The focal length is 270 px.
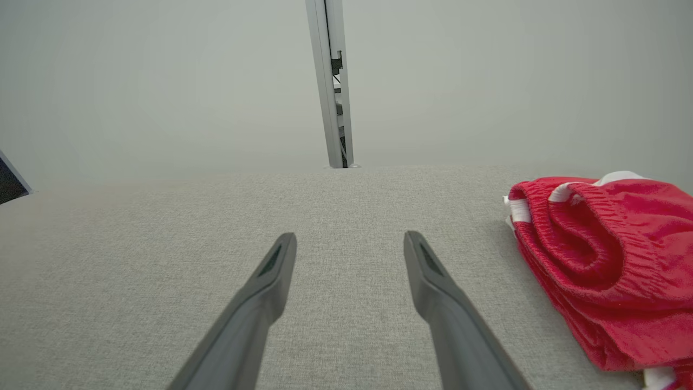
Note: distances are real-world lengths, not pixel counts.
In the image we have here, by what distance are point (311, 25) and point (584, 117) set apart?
0.631 metres

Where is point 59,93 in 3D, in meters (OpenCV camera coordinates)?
(-0.706, -0.301, 0.622)

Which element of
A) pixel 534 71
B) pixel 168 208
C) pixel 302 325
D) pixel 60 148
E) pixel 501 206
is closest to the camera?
pixel 302 325

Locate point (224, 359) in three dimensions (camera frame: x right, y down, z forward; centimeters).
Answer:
(-2.7, 3.2, 5.9)

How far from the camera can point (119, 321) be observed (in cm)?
19.9

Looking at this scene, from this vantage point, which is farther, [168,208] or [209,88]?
[209,88]

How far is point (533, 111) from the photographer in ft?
1.934

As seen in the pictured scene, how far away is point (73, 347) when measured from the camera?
185 millimetres

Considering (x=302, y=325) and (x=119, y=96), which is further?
(x=119, y=96)

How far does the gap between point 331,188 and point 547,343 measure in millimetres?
264

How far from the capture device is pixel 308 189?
352mm

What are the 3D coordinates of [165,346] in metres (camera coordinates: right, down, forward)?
(-0.125, 0.090, 0.181)

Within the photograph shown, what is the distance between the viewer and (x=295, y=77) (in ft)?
1.960

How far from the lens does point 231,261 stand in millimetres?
242

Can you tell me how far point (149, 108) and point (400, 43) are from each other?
0.607m

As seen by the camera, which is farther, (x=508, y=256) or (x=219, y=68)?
(x=219, y=68)

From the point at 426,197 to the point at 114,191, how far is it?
0.478 meters

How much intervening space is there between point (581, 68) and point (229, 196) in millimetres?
724

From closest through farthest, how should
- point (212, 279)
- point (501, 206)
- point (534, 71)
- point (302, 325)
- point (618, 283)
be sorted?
point (618, 283)
point (302, 325)
point (212, 279)
point (501, 206)
point (534, 71)

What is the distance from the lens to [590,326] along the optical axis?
0.525 ft

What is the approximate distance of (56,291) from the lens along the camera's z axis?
9.21 inches

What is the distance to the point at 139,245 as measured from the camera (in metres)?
0.278

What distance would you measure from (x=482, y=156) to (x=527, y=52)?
226mm
